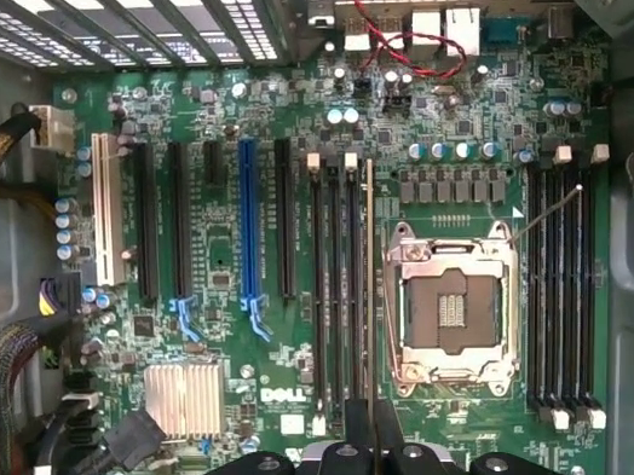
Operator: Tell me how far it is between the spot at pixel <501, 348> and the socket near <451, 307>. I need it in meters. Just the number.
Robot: 0.037
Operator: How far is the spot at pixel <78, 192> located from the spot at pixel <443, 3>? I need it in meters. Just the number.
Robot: 0.230
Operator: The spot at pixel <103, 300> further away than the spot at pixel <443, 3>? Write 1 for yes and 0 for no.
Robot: 1
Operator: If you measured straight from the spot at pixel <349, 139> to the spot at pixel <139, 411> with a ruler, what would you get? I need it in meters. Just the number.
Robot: 0.186
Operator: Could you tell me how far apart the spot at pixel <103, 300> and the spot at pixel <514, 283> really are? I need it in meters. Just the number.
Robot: 0.240
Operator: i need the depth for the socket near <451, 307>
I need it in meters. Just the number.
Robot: 0.275
